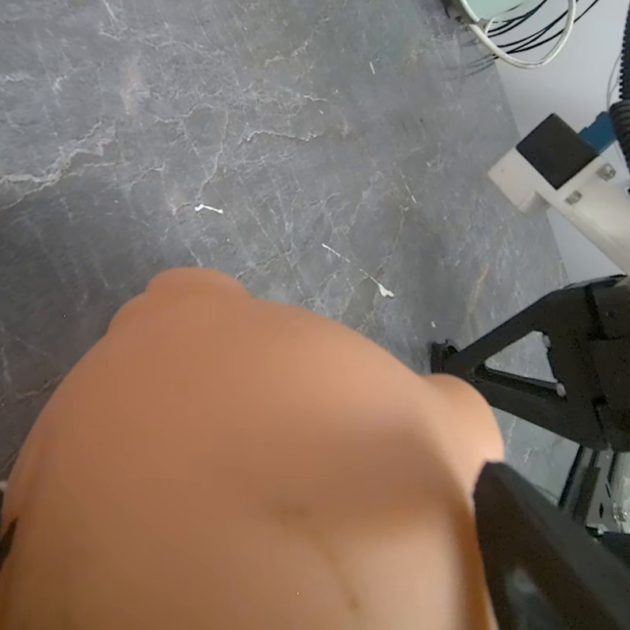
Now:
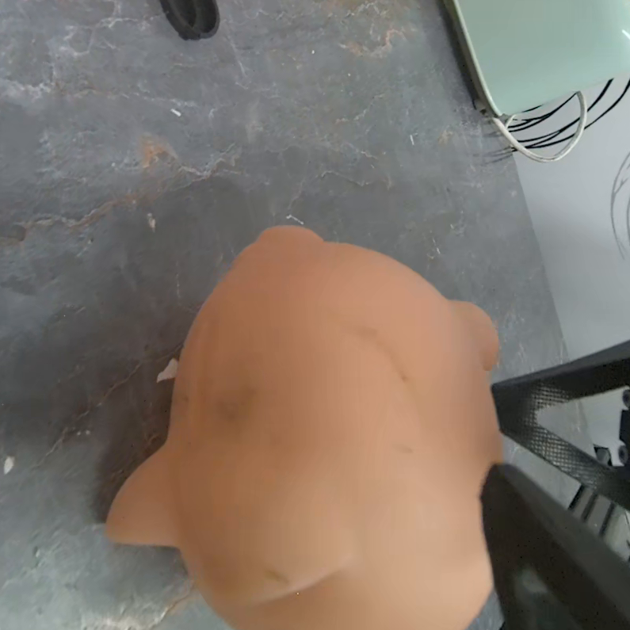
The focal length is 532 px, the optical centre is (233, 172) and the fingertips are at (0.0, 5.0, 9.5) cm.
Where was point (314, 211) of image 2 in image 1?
[238, 189]
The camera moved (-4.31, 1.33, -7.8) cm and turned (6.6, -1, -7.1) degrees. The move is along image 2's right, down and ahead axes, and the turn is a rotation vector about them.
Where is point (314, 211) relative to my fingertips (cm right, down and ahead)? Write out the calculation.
Match in image 1: (238, 189)
Lens distortion: small
With the camera's turn undone = (238, 189) rotated by (-6.6, 1, 7.1) degrees = (241, 252)
Shift in x = 241 - 314 = -73 px
Pixels from centre = 241 - 233 = 8 px
Depth = (focal length · move right - pixels from centre · move ahead) / shift = (532 · (-4.31) - 8 · (-7.8)) / (-73) = (-2292.92 - (-62.4)) / (-73) = -2230.52 / (-73) = 30.6 cm
Right of the camera = (x - centre x) · depth / focal length = (314 - 233) · 30.6 / 532 = 4.7 cm
Down from the camera = (y - centre y) · depth / focal length = (211 - 172) · 30.6 / 532 = 2.2 cm
From the fingertips = (right, down, depth) - fingertips = (4.7, 2.2, 30.6) - (0.0, 5.0, 9.5) = (4.7, -2.8, 21.1) cm
If I closed now, would that point be between the fingertips? no
